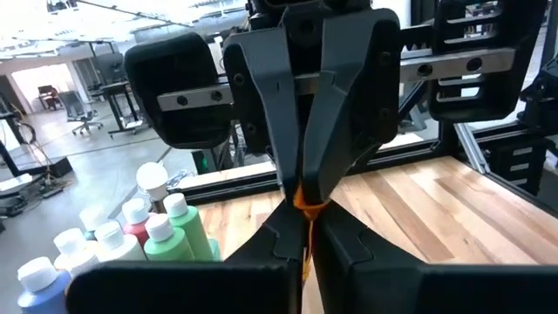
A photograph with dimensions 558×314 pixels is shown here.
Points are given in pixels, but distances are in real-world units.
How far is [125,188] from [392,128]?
11.483 ft

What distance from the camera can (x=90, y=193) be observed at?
318.6 centimetres

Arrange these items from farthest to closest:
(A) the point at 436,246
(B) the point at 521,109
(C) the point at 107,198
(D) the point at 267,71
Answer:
(C) the point at 107,198 → (B) the point at 521,109 → (A) the point at 436,246 → (D) the point at 267,71

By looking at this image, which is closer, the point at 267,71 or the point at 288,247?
the point at 288,247

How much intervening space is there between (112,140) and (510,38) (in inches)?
230.18

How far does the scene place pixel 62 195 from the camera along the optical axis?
3.258m

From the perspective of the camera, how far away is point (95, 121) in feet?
17.726

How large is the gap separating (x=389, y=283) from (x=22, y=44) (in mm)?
6215

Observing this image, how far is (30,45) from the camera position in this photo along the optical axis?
4.403m

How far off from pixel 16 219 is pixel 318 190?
400.5 cm

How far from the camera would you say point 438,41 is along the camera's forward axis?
0.130 meters

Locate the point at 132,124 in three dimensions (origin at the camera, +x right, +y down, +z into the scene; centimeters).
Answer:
(-282.4, -67.3, 536.9)

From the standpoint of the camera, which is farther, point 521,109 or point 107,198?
point 107,198

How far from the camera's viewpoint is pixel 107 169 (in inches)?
149.82

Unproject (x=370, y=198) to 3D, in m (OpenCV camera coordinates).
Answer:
(0.186, 0.080, 0.580)

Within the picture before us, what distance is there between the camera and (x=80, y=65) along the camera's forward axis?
484.7 cm

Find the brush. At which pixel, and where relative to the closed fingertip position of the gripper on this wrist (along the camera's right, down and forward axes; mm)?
(304, 202), offset (-3, -6, -22)

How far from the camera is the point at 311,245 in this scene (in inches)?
3.70
